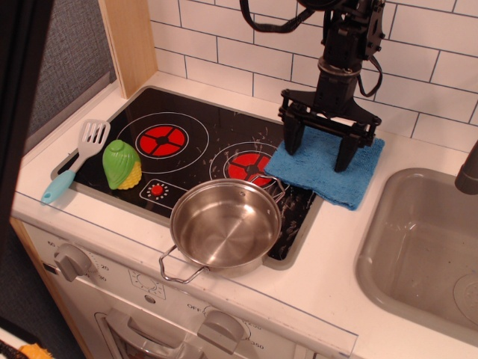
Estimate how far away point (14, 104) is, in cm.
15.8
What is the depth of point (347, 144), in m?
0.446
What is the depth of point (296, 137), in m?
0.481
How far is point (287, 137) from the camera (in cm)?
47.9
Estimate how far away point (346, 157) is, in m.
0.454
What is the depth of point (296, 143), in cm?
49.1
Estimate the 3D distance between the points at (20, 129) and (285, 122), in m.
0.333
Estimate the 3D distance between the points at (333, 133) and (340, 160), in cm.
2.8
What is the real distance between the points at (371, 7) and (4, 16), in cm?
31.0
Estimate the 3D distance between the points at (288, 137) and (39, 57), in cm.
34.1
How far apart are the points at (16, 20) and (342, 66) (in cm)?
31.9
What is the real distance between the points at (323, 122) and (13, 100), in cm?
34.5
